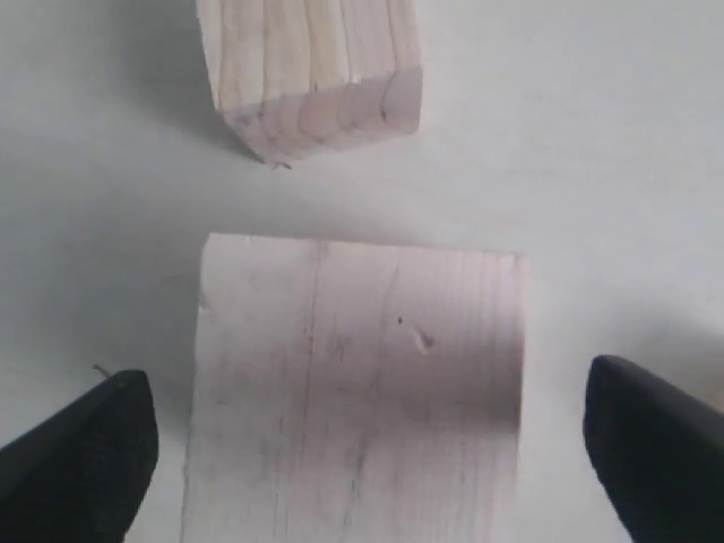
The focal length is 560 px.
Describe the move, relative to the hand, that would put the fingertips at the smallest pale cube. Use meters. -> The fingertips need to go 0.014 metres to the left, 0.064 metres up and 0.063 metres forward.
